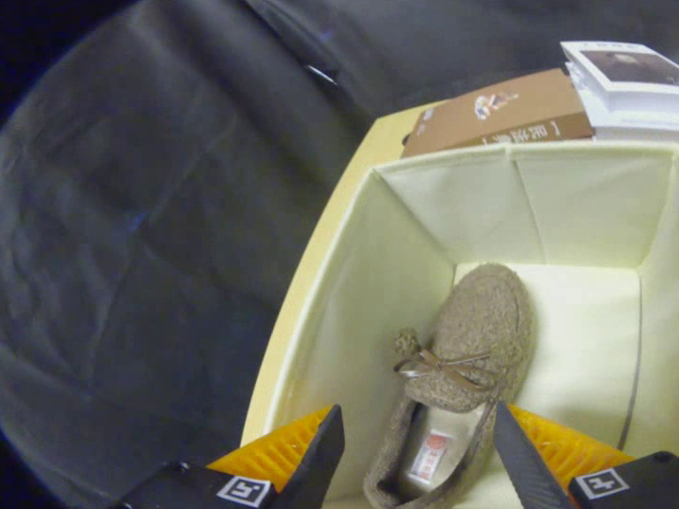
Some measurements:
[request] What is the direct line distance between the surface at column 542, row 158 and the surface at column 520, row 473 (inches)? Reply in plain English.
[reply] Estimated: 7.2 inches.
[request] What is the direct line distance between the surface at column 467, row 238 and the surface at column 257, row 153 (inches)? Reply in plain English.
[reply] Estimated: 23.4 inches.
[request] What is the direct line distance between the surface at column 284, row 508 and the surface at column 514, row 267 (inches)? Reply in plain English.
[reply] Estimated: 10.7 inches.
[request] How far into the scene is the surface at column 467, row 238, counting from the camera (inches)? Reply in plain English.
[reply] The surface at column 467, row 238 sits about 10.1 inches away.
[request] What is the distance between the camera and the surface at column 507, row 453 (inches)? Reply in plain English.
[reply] About 3.5 inches from the camera.
